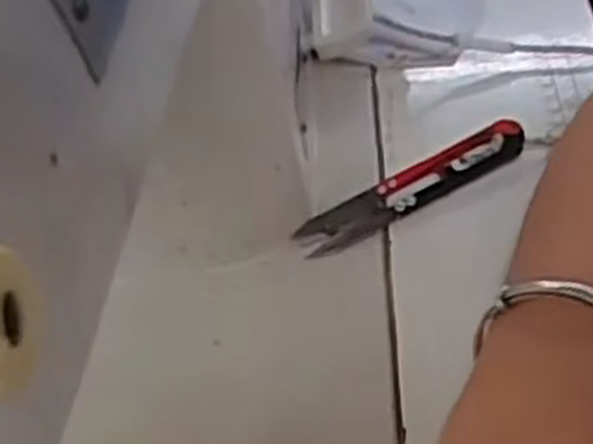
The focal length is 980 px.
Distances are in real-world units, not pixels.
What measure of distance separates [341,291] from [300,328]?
0.074 feet

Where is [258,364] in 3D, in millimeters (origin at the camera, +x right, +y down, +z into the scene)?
(-14, 54, 368)

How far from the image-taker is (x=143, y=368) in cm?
36.7

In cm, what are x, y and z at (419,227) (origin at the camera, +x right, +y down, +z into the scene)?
(5.2, 0.2, 41.0)

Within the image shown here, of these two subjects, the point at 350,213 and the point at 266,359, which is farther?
the point at 350,213

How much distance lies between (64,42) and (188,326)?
0.715 ft

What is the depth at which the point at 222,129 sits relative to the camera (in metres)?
0.37

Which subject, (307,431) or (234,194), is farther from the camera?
(234,194)

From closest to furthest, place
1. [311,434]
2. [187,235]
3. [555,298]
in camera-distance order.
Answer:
[555,298], [311,434], [187,235]

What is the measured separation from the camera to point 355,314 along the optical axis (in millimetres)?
373

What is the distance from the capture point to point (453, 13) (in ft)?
1.83

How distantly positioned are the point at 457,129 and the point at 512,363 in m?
0.20

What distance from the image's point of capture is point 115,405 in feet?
1.16

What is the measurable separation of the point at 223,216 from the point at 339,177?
0.196 feet

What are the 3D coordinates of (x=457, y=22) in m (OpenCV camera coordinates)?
(0.092, -0.113, 0.567)

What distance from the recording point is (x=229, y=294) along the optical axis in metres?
0.39

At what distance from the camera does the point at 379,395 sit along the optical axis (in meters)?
0.35

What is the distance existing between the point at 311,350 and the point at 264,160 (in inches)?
2.97

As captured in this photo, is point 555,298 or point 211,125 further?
point 211,125

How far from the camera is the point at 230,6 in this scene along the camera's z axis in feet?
1.11

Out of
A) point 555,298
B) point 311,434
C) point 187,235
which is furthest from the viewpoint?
point 187,235

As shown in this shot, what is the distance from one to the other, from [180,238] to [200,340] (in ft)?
0.14

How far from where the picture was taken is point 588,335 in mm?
271
